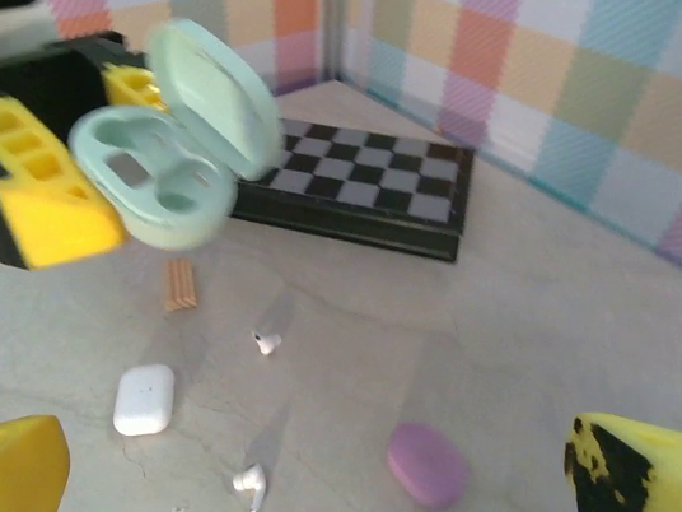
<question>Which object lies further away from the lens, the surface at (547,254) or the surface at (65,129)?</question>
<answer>surface at (547,254)</answer>
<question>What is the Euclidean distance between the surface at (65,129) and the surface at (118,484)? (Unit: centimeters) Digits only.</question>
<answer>27.1</answer>
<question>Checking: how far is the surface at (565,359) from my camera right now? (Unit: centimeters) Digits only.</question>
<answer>45.9</answer>
